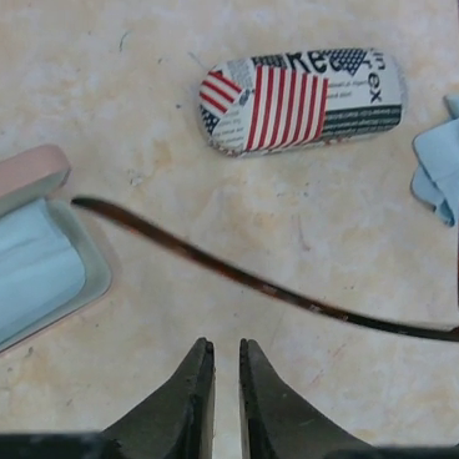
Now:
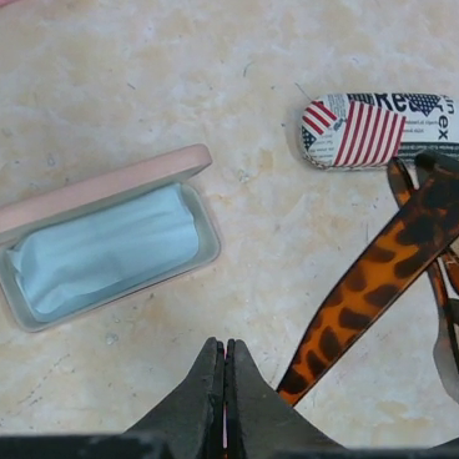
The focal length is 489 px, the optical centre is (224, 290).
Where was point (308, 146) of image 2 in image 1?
[211, 129]
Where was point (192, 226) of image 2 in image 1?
[73, 251]
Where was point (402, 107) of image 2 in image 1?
[321, 68]
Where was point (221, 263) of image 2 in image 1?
[119, 293]
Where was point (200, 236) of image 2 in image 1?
[85, 263]
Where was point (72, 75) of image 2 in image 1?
out of view
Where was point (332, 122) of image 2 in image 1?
[237, 96]
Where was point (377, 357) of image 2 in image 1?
[331, 378]
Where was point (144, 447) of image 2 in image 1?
on the gripper
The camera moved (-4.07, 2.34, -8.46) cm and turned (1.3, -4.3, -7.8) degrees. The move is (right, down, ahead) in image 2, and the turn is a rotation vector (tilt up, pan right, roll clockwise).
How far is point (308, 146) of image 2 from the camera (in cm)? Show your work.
Match in image 1: (211, 129)
Lens distortion: small
With the camera's turn undone = (211, 129) rotated by (-1.3, 4.3, 7.8) degrees = (269, 143)
Disparity in x = 269 − 308 = -39 px
Pixels from centre = 269 − 224 = 45 px
Depth = (focal length × move right − pixels from centre × move ahead) / disparity = (489 × (-4.07) − 45 × (-8.46)) / (-39) = (-1990.23 − (-380.7)) / (-39) = -1609.53 / (-39) = 41.3 cm
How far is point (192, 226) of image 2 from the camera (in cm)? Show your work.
Match in image 1: (73, 251)
Lens distortion: small
With the camera's turn undone = (73, 251) rotated by (-1.3, 4.3, 7.8) degrees = (118, 246)
Disparity in x = 118 − 192 = -74 px
Pixels from centre = 118 − 224 = -106 px
Depth = (focal length × move right − pixels from centre × move ahead) / disparity = (489 × (-4.07) − (-106) × (-8.46)) / (-74) = (-1990.23 − 896.76) / (-74) = -2886.99 / (-74) = 39.0 cm
